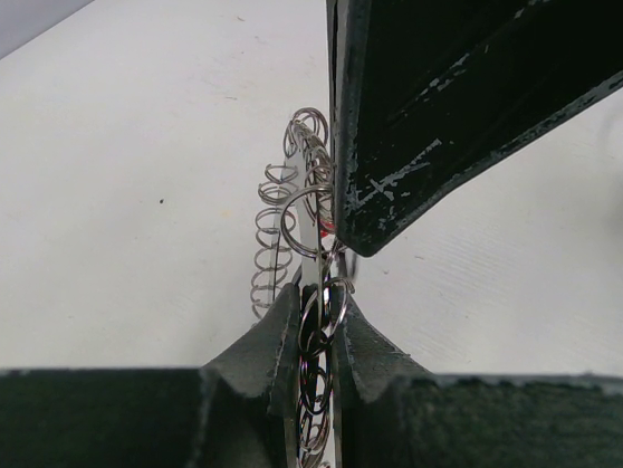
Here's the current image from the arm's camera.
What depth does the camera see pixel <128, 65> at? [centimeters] 49.9 cm
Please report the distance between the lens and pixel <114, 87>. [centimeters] 47.7 cm
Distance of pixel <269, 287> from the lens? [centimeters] 32.5 cm
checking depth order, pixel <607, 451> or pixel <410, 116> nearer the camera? Pixel <607, 451>
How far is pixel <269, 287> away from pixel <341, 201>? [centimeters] 22.6 cm
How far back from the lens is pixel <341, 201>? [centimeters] 10.8 cm
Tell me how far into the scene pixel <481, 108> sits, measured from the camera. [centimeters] 9.4 cm
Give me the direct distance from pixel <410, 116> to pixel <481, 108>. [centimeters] 1.6 cm
